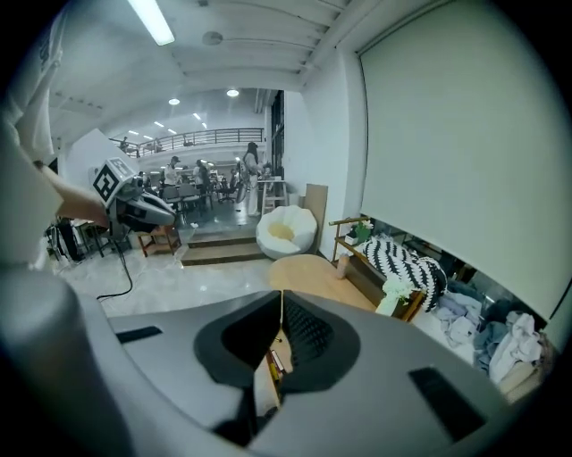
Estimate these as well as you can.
true distance the surface at (337, 203) to the surface at (209, 261) (centimeters) = 181
the surface at (345, 109) depth estimate (centimeters) = 102
lens-to-surface at (293, 238) distance (centimeters) = 186
farthest of the surface at (209, 261) and the surface at (306, 270) = surface at (209, 261)
